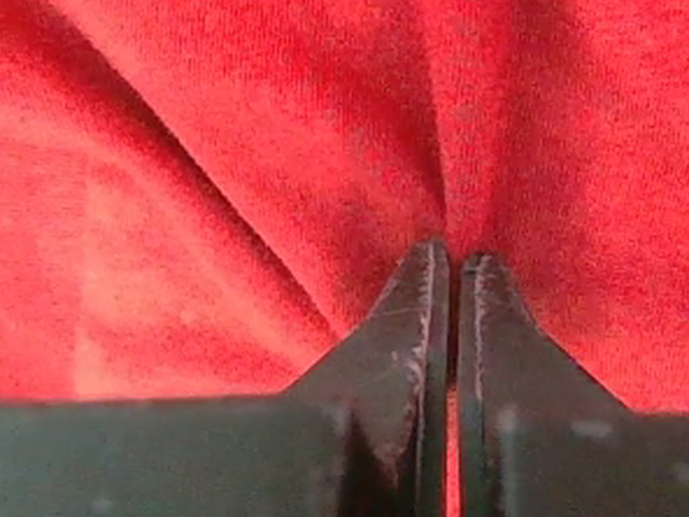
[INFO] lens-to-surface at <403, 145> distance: 14.2 centimetres
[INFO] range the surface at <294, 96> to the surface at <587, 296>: 5.7 centimetres
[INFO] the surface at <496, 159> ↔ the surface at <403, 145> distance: 1.5 centimetres
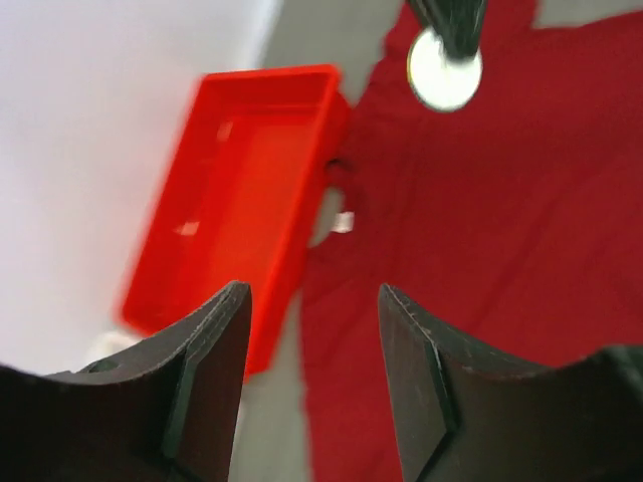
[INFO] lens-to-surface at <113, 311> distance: 64.7 centimetres
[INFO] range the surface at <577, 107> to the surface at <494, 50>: 12.8 centimetres
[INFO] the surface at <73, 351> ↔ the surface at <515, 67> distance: 73.7 centimetres
